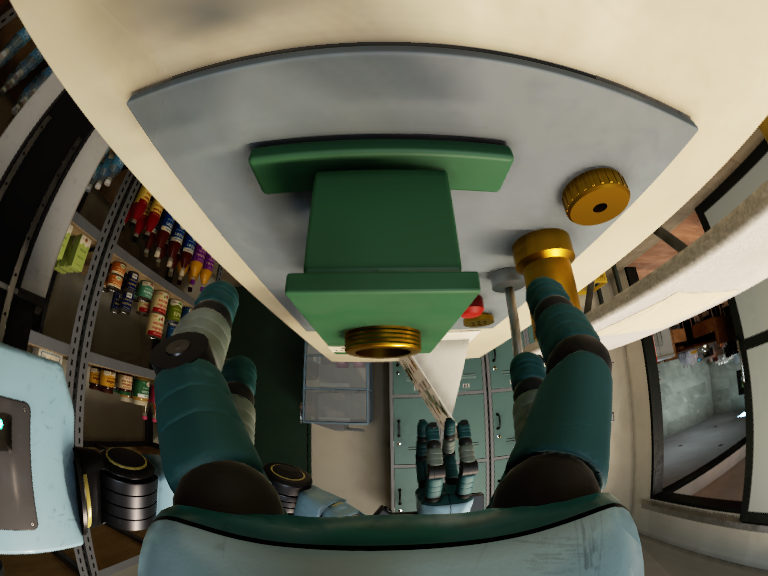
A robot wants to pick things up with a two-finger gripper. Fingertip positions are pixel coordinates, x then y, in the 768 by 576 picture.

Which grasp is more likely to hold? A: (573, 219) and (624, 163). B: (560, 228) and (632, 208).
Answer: A

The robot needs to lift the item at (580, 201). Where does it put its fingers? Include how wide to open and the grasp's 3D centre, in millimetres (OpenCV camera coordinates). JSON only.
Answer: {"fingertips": [[553, 210], [635, 176]], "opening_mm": 82, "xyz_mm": [176, -79, 212]}

